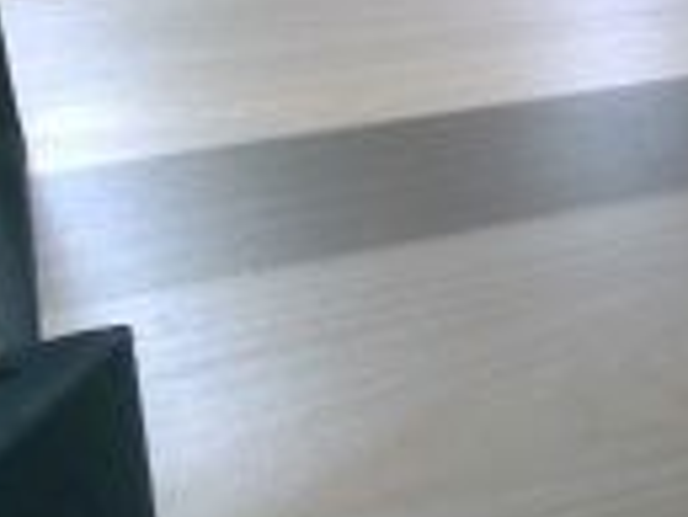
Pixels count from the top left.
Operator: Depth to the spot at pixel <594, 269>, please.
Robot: 31.4cm.
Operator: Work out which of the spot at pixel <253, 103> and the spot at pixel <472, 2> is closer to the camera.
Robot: The spot at pixel <253, 103>.
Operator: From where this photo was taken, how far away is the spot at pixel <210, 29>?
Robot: 52.0cm.
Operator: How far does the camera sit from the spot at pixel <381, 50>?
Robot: 48.6cm.
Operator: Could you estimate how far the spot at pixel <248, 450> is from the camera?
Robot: 25.7cm.
